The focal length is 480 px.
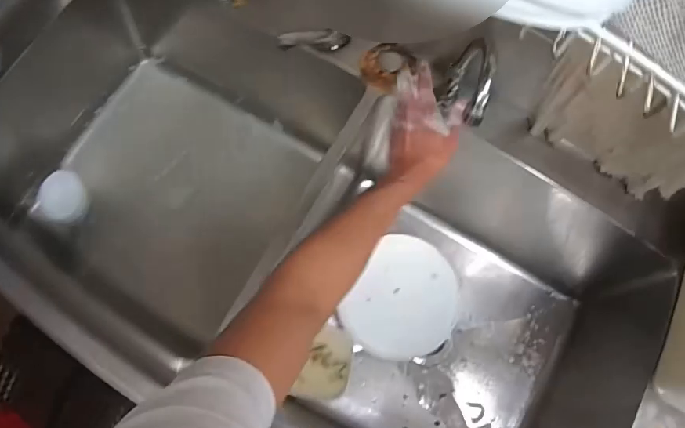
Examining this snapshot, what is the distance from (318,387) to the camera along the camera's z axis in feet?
3.112

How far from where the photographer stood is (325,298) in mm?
438

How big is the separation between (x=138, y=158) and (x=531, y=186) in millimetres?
896

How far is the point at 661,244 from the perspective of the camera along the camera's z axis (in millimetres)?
714

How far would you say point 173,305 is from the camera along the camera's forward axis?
939 millimetres

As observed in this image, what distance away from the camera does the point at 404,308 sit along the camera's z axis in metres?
0.997

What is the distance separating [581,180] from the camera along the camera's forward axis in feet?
2.506

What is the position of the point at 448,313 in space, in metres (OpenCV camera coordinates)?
(0.228, 0.215, 1.011)

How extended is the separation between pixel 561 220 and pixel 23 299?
110.9 cm

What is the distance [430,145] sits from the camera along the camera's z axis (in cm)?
60.0

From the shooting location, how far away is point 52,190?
3.111 feet

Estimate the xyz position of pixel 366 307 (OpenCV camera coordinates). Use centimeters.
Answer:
(4.9, 19.3, 98.8)

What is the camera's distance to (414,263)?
3.276 ft

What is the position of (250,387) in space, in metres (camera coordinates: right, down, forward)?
(-0.060, 0.110, 0.291)
